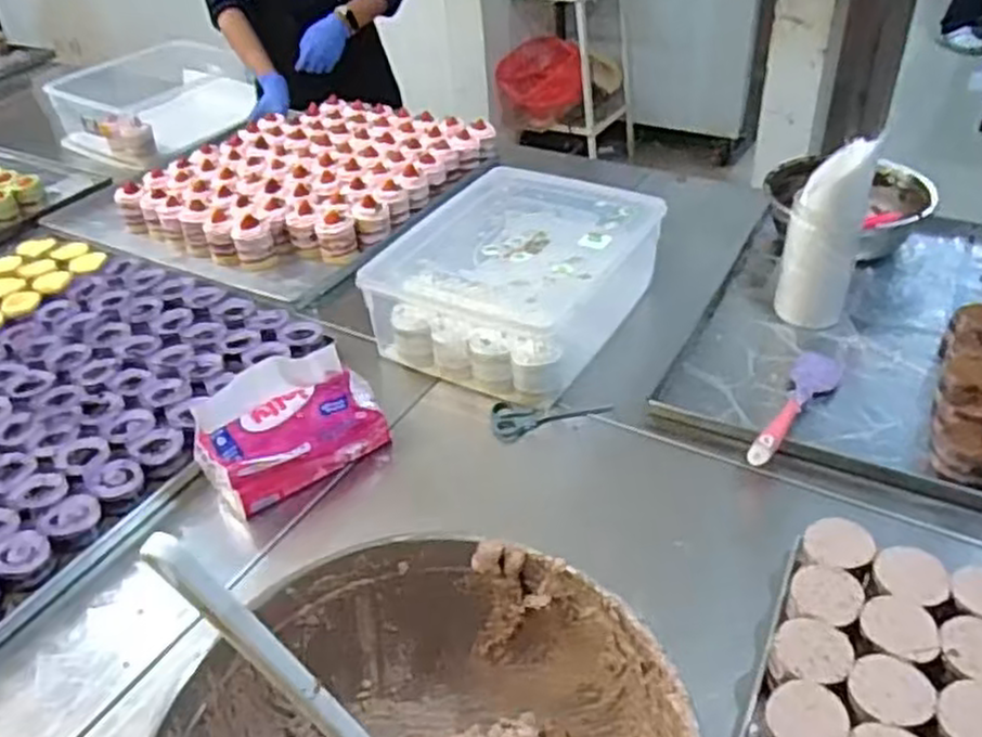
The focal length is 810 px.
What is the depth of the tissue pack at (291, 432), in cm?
89.8
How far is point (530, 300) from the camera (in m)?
1.05
